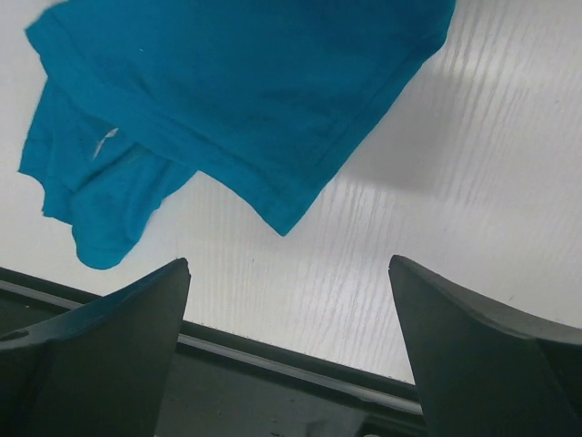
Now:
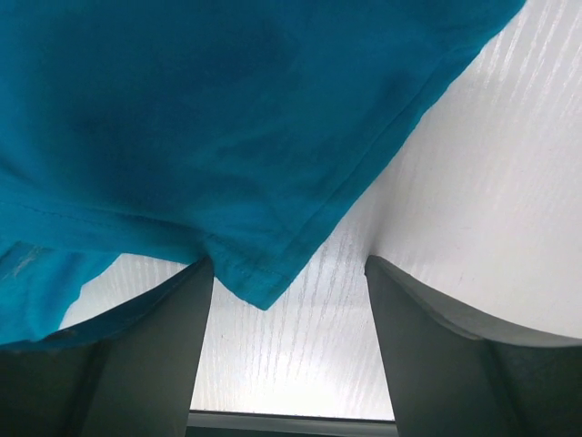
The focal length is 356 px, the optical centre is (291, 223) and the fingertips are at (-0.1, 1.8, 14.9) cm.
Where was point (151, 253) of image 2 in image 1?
[211, 172]
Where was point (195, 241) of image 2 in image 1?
[240, 169]
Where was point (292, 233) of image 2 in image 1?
[307, 170]
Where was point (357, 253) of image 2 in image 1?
[359, 196]
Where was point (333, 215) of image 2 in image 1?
[337, 158]
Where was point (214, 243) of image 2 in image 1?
[252, 172]
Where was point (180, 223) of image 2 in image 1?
[232, 150]
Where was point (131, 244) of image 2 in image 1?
[199, 159]
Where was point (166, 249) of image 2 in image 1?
[221, 171]
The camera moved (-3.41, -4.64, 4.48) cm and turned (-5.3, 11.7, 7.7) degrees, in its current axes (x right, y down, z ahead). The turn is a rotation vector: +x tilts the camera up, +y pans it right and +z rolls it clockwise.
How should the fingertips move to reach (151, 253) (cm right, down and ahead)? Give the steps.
Same point in image 1: (211, 172)
Lens distortion: small
With the camera's turn undone = (211, 172) rotated by (5.3, -11.7, -7.7) degrees = (119, 150)
Disparity in y = 150 - 253 = -103 px
Pixels from centre = 150 - 223 = -73 px
Depth = (focal length × move down - pixels from centre × move ahead) / disparity = (356 × (-4.64) - (-73) × 4.48) / (-103) = (-1651.84 - (-327.04)) / (-103) = -1324.8 / (-103) = 12.9 cm
Right of the camera = (x - centre x) × depth / focal length = (151 - 291) × 12.9 / 356 = -5.1 cm
Down from the camera = (y - centre y) × depth / focal length = (253 - 223) × 12.9 / 356 = 1.1 cm
From the fingertips = (right, down, depth) - fingertips = (-5.1, 1.1, 12.9) - (-0.1, 1.8, 14.9) = (-5.0, -0.7, -2.0) cm
Between the fingers? no
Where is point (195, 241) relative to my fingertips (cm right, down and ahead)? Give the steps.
Same point in image 1: (240, 169)
Lens distortion: small
With the camera's turn undone = (240, 169) rotated by (5.3, -11.7, -7.7) degrees = (151, 144)
Disparity in y = 144 - 241 = -97 px
Pixels from centre = 144 - 223 = -79 px
Depth = (focal length × move down - pixels from centre × move ahead) / disparity = (356 × (-4.64) - (-79) × 4.48) / (-97) = (-1651.84 - (-353.92)) / (-97) = -1297.92 / (-97) = 13.4 cm
Right of the camera = (x - centre x) × depth / focal length = (195 - 291) × 13.4 / 356 = -3.6 cm
Down from the camera = (y - centre y) × depth / focal length = (241 - 223) × 13.4 / 356 = 0.7 cm
From the fingertips = (right, down, depth) - fingertips = (-3.6, 0.7, 13.4) - (-0.1, 1.8, 14.9) = (-3.5, -1.1, -1.5) cm
Between the fingers? no
